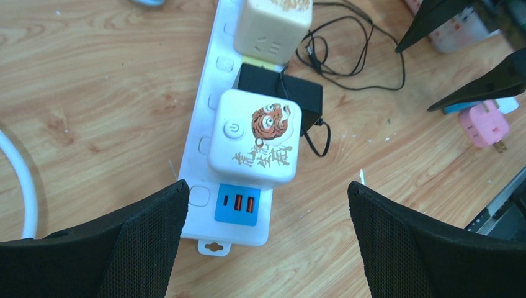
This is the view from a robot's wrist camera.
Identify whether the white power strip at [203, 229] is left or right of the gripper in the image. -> left
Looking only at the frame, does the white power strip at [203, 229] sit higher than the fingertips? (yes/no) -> no
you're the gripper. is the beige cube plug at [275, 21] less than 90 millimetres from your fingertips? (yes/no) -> no
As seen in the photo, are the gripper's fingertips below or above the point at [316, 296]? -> above
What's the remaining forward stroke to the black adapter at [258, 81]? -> 9.0 centimetres
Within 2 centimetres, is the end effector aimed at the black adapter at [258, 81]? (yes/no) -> yes
